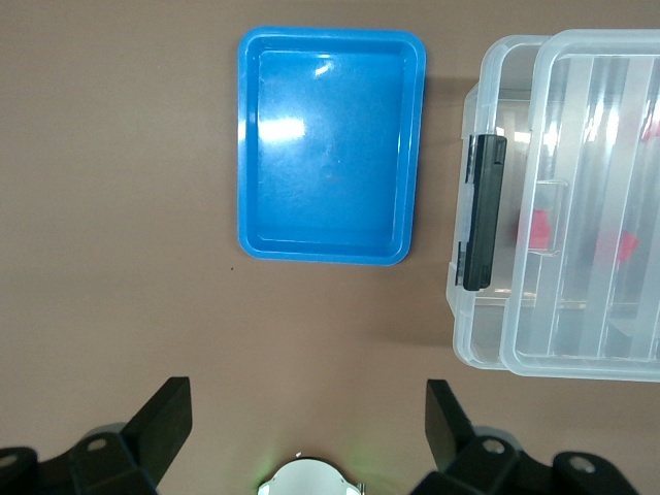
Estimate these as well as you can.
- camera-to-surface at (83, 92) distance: 0.600m
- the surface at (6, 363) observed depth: 0.703m
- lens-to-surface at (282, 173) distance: 0.616m
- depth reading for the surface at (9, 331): 0.690m
